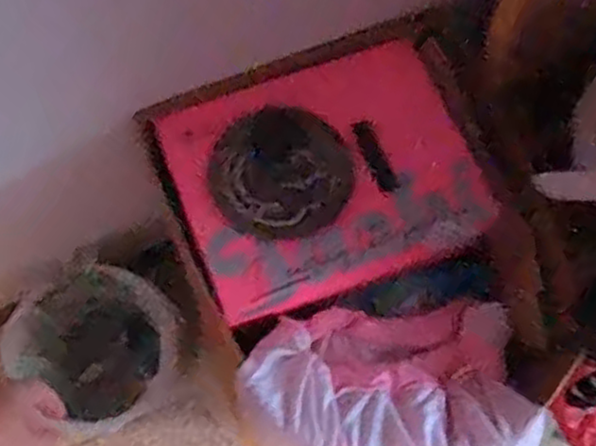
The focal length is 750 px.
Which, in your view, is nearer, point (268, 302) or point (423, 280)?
point (268, 302)

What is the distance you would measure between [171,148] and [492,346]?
0.394 metres

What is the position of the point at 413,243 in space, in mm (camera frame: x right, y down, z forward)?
(116, 21, 755)

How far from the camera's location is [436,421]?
2.294ft

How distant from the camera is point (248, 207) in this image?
0.747 m

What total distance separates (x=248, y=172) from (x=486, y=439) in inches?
13.53

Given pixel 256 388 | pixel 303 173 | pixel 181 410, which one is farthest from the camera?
pixel 181 410

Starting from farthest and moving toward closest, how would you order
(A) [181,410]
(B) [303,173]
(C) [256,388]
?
(A) [181,410] > (B) [303,173] > (C) [256,388]

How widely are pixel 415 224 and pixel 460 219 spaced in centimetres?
5.0

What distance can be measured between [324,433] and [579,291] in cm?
30.3

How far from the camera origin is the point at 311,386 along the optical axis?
0.700m

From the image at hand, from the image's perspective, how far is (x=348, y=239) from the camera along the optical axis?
732 mm

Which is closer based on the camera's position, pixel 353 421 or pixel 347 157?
pixel 353 421

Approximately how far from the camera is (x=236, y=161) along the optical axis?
2.488ft

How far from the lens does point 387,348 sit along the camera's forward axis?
77.5 centimetres

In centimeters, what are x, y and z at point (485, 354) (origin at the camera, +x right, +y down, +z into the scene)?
(19.7, 13.8, 78.5)

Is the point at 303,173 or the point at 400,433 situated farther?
the point at 303,173

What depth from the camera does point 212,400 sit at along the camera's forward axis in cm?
121.3

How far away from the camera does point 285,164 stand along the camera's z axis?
764 mm

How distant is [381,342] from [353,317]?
0.039m

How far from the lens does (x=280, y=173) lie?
76.0 centimetres

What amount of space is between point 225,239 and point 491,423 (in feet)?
1.012

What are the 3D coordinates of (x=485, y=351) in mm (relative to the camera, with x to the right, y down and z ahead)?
(197, 135, 786)
